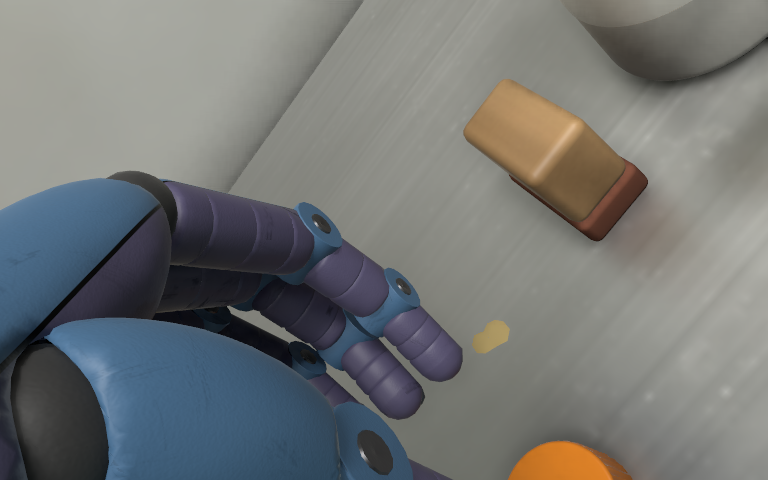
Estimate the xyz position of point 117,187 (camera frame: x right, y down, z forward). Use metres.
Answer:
(-0.046, -0.009, 0.121)

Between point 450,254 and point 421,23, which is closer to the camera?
point 450,254

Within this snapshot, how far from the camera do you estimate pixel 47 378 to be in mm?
81

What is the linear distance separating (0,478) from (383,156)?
0.29 m

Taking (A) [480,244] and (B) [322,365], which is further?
(A) [480,244]

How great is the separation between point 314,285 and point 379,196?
157mm

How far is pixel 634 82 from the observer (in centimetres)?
26.0

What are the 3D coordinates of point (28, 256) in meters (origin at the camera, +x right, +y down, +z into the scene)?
(-0.047, 0.002, 0.093)

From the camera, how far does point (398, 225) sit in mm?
320

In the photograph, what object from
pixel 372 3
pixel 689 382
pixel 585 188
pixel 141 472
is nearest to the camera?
pixel 141 472

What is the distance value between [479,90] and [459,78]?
0.02 m

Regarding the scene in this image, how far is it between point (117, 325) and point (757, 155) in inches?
7.86

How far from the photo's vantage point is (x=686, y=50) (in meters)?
0.23

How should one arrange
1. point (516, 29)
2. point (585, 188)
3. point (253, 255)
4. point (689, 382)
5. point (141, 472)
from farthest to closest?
1. point (516, 29)
2. point (585, 188)
3. point (689, 382)
4. point (253, 255)
5. point (141, 472)

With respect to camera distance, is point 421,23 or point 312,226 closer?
point 312,226

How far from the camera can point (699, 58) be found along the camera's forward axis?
0.23 meters

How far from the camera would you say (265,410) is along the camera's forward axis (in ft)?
0.32

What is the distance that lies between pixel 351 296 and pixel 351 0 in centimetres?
29.5

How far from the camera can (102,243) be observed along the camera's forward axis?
104 mm

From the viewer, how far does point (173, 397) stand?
0.09 meters

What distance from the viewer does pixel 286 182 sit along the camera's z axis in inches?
15.80

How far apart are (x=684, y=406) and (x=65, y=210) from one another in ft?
0.57

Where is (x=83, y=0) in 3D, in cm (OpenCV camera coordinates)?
(-15.7, -12.5, 36.9)
